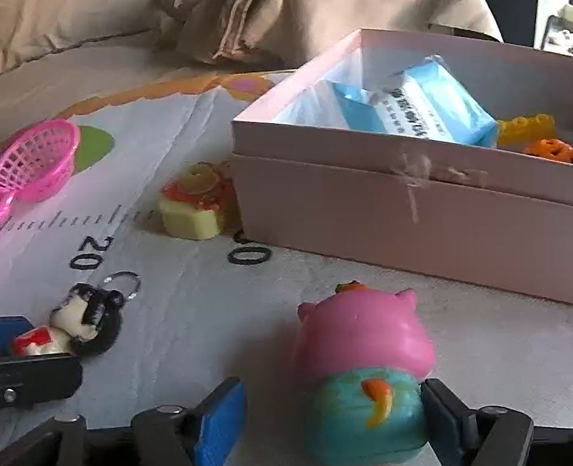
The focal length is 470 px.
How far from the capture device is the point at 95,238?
0.27 m

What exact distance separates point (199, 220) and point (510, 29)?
46.78 inches

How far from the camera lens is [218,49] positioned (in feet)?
2.28

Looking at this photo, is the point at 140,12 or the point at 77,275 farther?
the point at 140,12

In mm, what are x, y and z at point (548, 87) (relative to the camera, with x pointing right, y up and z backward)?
(189, 112, -293)

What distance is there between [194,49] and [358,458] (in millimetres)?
758

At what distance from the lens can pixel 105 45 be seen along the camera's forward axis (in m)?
1.09

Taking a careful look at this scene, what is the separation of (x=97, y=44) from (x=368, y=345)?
127.5 centimetres

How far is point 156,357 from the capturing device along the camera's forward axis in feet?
0.63

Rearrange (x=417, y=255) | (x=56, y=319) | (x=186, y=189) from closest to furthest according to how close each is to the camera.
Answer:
(x=56, y=319), (x=417, y=255), (x=186, y=189)

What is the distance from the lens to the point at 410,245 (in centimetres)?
20.1

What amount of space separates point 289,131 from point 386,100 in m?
0.07

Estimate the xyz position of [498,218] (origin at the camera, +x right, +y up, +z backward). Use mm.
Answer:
(85, 7, -174)

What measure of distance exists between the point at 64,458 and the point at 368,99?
220mm

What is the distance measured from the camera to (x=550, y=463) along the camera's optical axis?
0.07 meters

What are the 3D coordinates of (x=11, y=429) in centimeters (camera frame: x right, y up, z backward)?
(-12.2, -8.1, -16.4)

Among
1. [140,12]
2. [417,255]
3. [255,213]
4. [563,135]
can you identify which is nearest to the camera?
[417,255]

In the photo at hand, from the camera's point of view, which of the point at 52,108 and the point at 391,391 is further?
the point at 52,108

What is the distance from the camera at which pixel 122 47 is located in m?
1.02

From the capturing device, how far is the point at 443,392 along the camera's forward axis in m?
0.11

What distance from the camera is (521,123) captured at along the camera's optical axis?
0.28 meters

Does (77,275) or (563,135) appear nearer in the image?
(77,275)

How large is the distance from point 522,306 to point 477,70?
0.20 m
